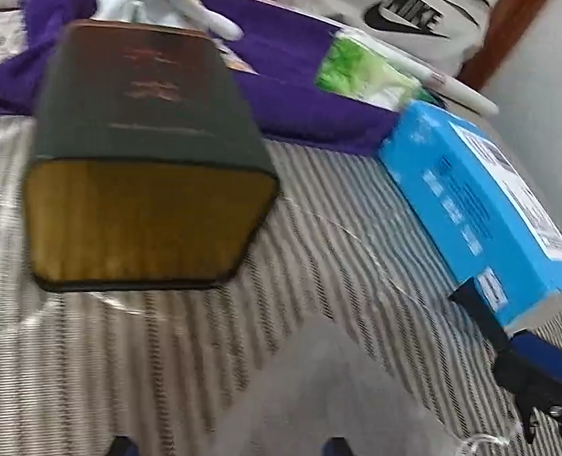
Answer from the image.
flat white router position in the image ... flat white router not found
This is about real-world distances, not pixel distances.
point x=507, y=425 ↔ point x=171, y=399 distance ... 18.6 centimetres
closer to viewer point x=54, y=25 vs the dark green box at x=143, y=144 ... the dark green box at x=143, y=144
